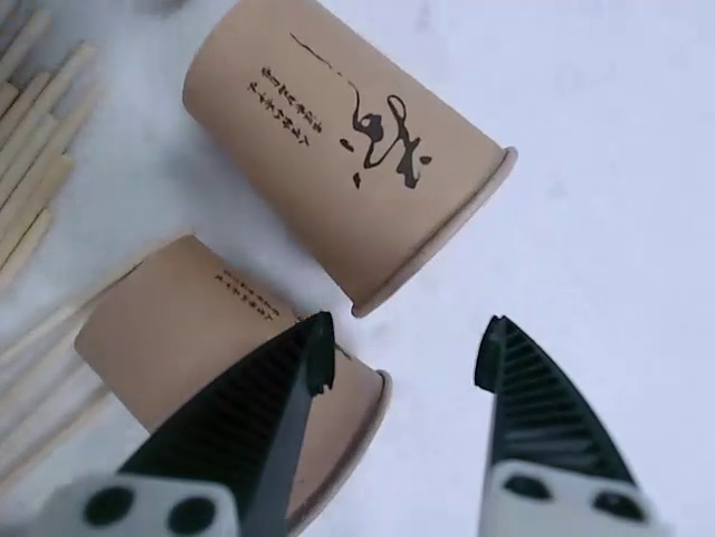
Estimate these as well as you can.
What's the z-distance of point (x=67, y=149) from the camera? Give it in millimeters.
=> 191
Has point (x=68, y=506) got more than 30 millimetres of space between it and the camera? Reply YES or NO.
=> YES
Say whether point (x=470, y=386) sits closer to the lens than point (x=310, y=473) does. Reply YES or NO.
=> NO
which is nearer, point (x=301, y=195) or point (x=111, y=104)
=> point (x=301, y=195)
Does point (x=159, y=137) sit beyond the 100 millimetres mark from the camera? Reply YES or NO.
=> YES
